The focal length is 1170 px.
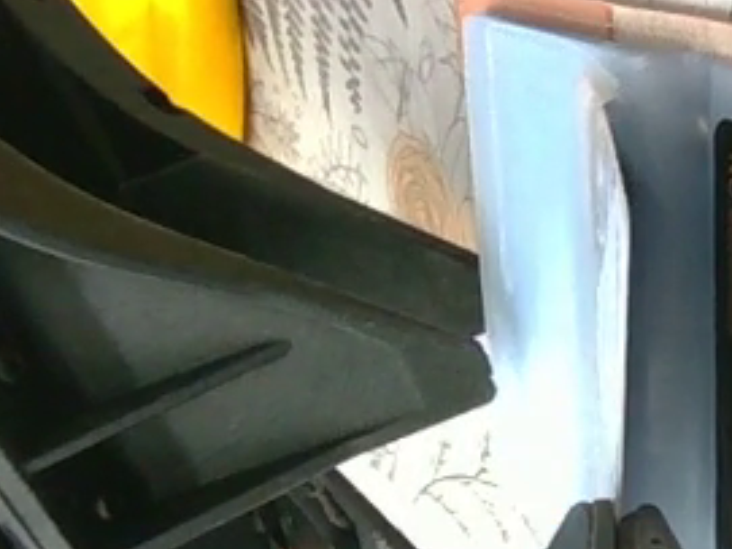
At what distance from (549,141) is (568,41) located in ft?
0.059

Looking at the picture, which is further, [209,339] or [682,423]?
[209,339]

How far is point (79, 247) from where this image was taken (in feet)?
0.646

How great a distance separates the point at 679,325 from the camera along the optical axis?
174 millimetres

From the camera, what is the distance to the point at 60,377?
0.214 meters

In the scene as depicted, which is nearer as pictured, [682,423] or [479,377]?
[682,423]

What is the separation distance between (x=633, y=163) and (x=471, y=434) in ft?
0.414

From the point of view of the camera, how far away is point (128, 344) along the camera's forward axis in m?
0.210

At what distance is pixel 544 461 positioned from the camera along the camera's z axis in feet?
0.788

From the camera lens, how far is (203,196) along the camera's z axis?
0.243 metres

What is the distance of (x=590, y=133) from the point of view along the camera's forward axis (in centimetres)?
18.3

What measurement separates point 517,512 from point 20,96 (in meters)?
0.136

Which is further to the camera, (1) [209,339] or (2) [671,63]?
(1) [209,339]

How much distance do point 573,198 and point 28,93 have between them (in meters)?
0.109

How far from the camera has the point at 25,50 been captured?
0.241 meters

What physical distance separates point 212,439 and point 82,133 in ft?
0.221

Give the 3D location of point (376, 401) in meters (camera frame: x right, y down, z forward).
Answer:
(0.003, 0.022, 0.208)

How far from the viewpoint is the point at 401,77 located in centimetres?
26.9

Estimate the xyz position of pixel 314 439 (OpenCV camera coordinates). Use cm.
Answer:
(-0.8, 2.9, 21.3)

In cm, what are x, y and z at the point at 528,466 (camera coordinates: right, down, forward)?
(3.5, 4.2, 25.2)
